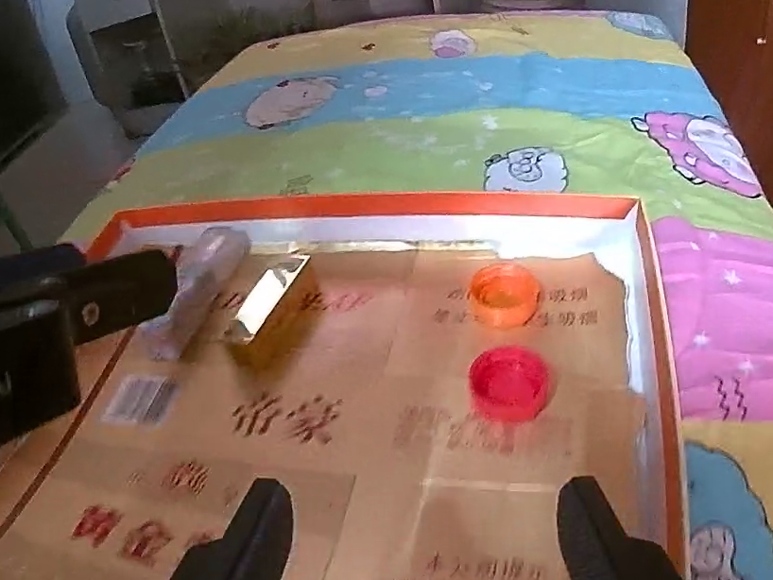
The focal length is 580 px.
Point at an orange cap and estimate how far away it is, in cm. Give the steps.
Location: (506, 291)
Opposite edges: (468, 295), (541, 295)
Span in pixels = 541 - 468 = 73 px
True span: about 3.2 cm
Distance from the camera = focal length * true span / span in pixels = 580 * 3.2 / 73 = 25.4 cm
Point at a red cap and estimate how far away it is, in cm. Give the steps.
Location: (510, 381)
Opposite edges: (469, 384), (549, 384)
Span in pixels = 549 - 469 = 80 px
True span: about 3.1 cm
Distance from the camera = focal length * true span / span in pixels = 580 * 3.1 / 80 = 22.5 cm
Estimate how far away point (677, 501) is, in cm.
16.2
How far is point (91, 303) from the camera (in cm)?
11.9
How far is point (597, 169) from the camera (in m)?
0.33
